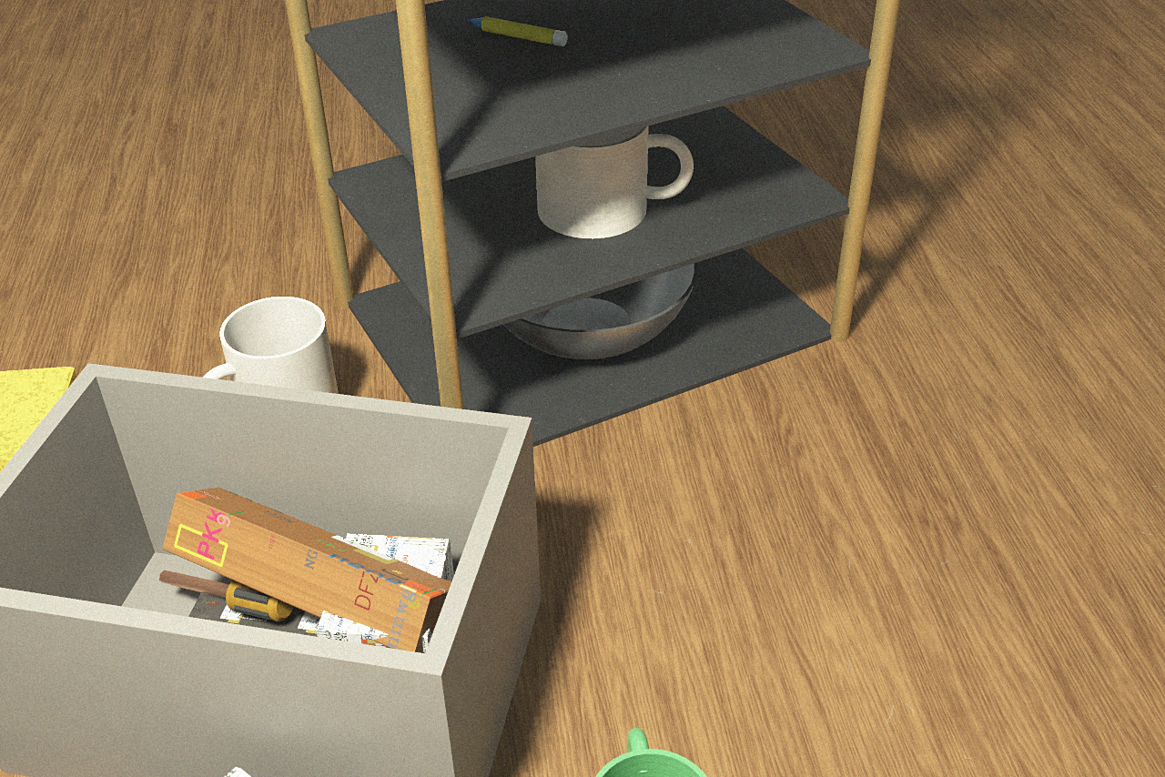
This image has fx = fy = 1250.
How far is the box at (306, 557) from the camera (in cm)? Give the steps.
Physical size ≈ 5.2 cm
Edges: (288, 603), (319, 528)
Apparent size = √((319 - 288)² + (603 - 528)²) = 81 px
Depth = focal length · physical size / apparent size = 1250 · 5.2 / 81 = 80.2 cm
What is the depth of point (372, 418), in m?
0.789
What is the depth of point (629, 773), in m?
0.679
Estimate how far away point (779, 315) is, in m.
1.133
